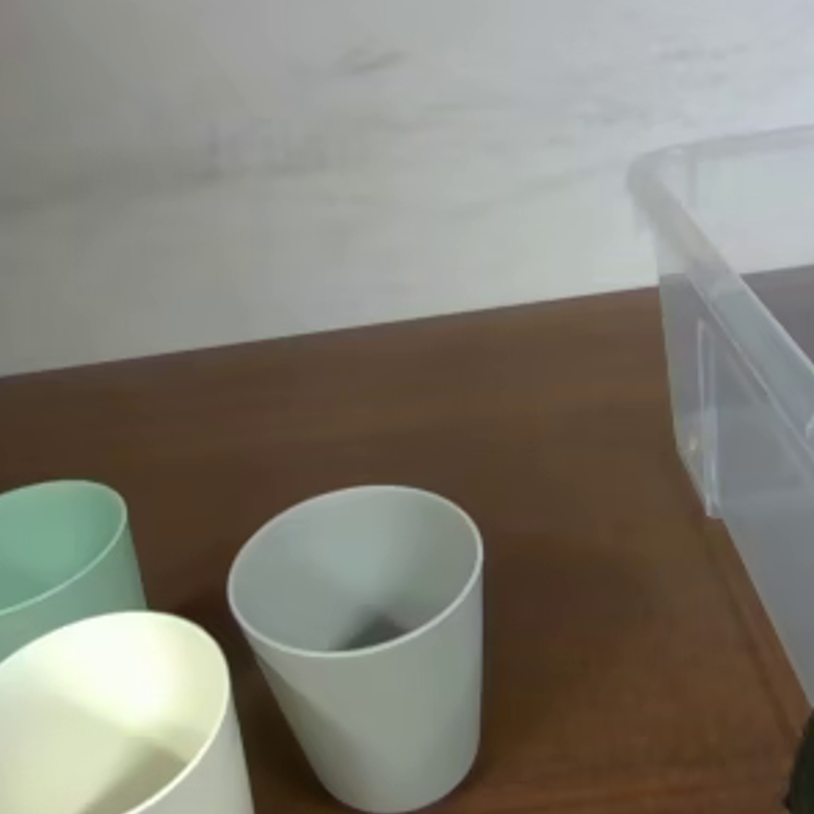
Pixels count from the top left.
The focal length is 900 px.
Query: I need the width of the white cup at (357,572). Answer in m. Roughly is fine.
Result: 0.06 metres
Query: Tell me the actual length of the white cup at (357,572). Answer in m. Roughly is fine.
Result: 0.10 metres
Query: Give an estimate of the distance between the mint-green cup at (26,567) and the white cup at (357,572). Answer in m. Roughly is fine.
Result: 0.13 metres
